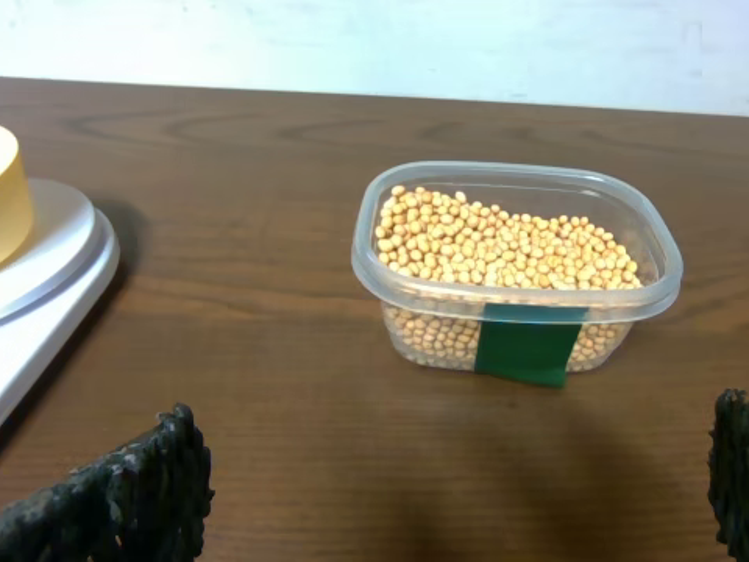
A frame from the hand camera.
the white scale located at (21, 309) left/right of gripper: left
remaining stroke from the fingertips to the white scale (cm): 14.8
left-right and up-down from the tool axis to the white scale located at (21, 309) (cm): left by 21.5 / down by 4.7
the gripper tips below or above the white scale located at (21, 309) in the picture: below
